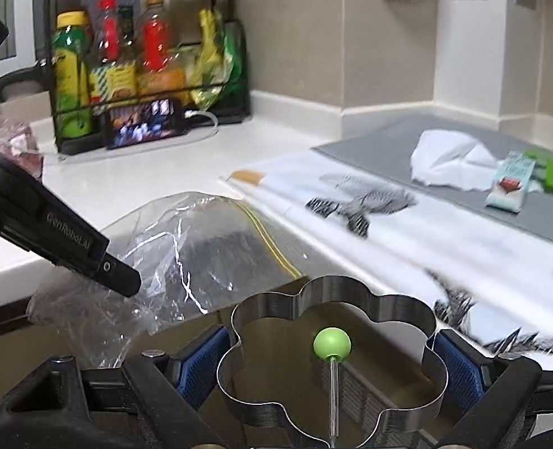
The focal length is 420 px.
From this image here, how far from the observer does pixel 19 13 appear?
77.5 centimetres

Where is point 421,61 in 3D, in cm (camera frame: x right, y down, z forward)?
(25.4, -30.0, 68.7)

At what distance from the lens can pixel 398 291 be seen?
0.939 ft

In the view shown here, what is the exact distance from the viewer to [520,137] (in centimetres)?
66.4

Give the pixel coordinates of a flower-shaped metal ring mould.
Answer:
(330, 359)

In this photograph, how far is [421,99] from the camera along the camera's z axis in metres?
0.722

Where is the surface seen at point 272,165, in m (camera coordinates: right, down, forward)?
(-0.006, -0.074, 0.525)

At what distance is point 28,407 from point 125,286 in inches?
5.70

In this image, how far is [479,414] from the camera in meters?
0.064

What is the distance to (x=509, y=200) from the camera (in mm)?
394

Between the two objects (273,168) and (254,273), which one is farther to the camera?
(273,168)

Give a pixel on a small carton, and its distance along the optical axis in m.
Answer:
[507, 186], 0.404 m

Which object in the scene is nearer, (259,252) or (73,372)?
(73,372)

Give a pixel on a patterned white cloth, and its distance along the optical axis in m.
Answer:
(449, 253), 0.311 m

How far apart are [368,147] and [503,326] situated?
412 millimetres

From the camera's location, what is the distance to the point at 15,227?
14.7 cm

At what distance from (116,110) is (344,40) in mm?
433

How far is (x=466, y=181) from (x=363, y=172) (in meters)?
0.131

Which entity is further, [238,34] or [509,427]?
[238,34]

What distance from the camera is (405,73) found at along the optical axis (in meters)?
0.680

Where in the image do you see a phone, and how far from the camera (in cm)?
[144,124], 75.7 cm
